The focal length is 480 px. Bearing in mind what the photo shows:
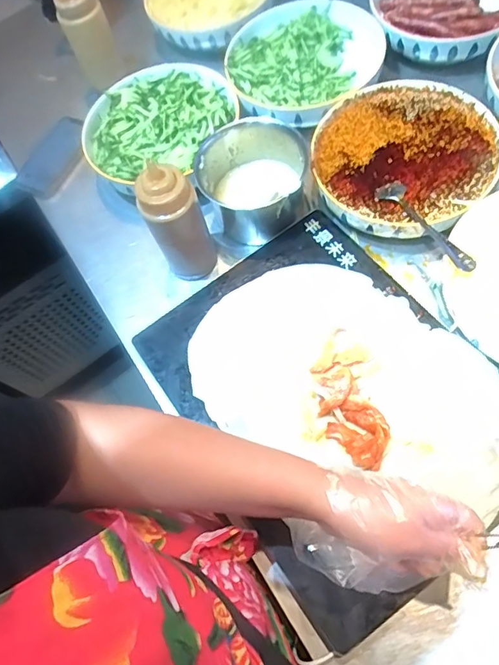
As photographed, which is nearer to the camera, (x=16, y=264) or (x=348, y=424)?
(x=348, y=424)

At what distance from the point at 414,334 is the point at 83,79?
742mm

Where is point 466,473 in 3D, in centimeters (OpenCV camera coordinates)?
(21.4, 13.9, 48.3)

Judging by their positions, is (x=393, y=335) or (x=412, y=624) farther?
(x=393, y=335)

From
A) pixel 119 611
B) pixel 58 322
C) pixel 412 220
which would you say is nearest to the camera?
pixel 119 611

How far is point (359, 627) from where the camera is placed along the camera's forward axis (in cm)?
44.5

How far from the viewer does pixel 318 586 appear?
0.460 metres

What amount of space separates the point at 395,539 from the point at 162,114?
2.021ft

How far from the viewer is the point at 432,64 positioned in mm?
717

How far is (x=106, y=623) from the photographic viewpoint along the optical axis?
0.200 m

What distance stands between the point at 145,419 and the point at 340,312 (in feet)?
0.946

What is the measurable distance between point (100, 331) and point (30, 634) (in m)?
1.088

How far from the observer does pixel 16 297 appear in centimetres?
97.2

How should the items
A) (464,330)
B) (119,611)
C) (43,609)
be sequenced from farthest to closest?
(464,330), (119,611), (43,609)

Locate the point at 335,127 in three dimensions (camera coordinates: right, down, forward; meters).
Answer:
(0.116, -0.277, 0.650)

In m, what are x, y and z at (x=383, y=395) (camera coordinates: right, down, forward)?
(0.146, 0.068, 0.530)

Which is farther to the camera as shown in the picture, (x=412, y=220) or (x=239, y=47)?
(x=239, y=47)

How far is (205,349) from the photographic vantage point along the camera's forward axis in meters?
0.572

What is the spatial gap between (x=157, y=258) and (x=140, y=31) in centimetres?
66.8

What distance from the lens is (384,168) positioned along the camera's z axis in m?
0.620

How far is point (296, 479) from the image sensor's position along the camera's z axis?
363 millimetres

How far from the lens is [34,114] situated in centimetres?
90.3

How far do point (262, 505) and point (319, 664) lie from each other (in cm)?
20.7
